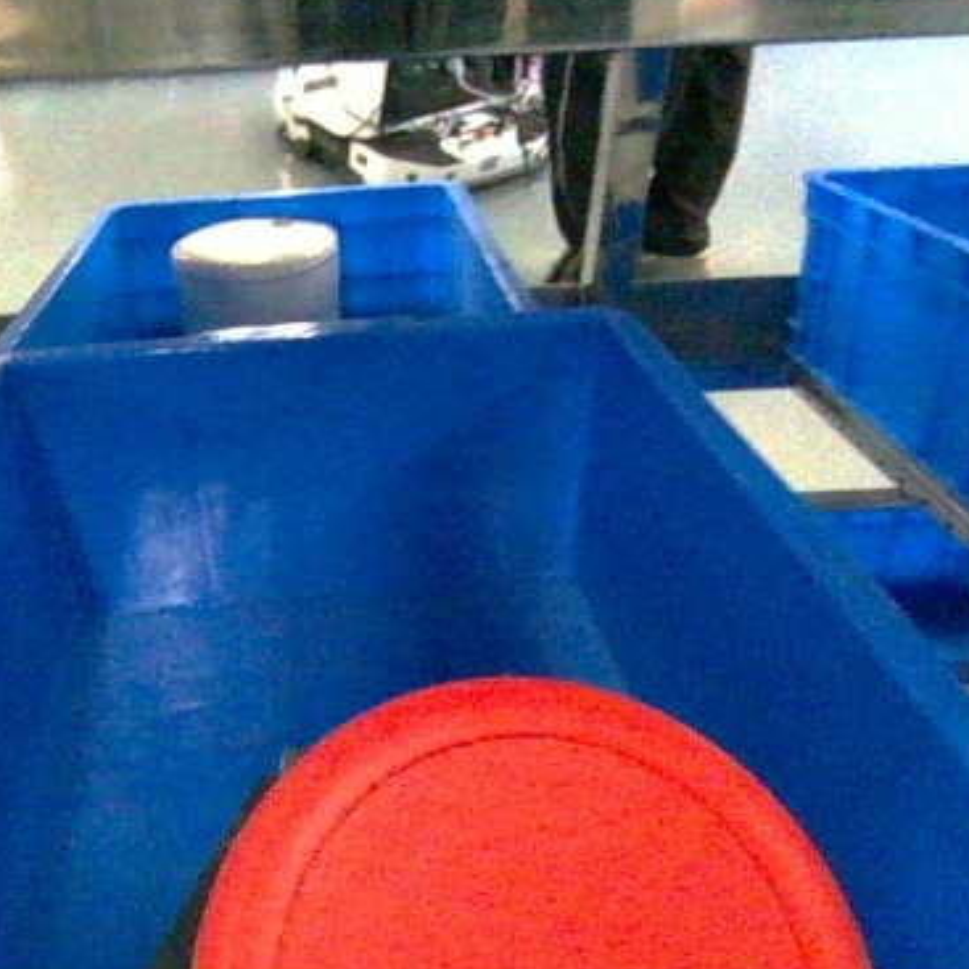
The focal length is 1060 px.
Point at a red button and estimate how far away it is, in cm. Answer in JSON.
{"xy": [537, 938], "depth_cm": 6.1}
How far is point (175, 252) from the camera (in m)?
0.909
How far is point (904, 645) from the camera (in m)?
0.336
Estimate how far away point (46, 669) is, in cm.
56.4
